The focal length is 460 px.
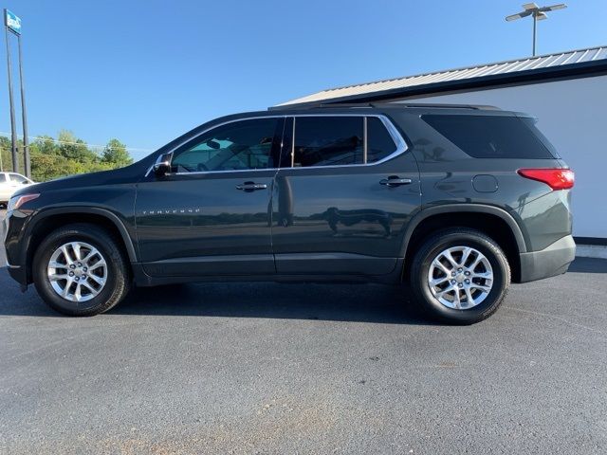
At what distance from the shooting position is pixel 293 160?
4.21 metres

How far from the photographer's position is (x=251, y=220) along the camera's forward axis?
411 centimetres

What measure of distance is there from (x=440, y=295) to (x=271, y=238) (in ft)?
5.20

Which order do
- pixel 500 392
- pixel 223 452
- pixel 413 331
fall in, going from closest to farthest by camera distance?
1. pixel 223 452
2. pixel 500 392
3. pixel 413 331

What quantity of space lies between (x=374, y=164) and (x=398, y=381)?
191cm

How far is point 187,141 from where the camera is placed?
4266 millimetres

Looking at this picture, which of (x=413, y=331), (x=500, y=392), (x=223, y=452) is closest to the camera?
(x=223, y=452)

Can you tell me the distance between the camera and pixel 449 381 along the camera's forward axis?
3053 millimetres

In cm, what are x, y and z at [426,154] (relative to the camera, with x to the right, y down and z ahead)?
(110, -66, 411)

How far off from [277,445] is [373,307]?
250 cm

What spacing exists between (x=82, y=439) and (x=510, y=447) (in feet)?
7.26

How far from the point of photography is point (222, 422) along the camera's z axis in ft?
8.46

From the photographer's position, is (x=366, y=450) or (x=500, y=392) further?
(x=500, y=392)

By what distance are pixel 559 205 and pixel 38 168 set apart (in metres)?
46.9

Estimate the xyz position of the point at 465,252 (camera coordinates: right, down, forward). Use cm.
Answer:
(144, 22, 409)

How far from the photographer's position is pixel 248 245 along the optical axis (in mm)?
4137

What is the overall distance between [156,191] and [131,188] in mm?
235

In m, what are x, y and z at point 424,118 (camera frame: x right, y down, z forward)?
(1.11, -1.00, 4.23)

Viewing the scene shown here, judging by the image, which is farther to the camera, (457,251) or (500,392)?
(457,251)

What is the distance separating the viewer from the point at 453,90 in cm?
870

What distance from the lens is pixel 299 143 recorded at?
425 cm

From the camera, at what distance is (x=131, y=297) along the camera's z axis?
5090mm

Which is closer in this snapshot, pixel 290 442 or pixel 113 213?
pixel 290 442
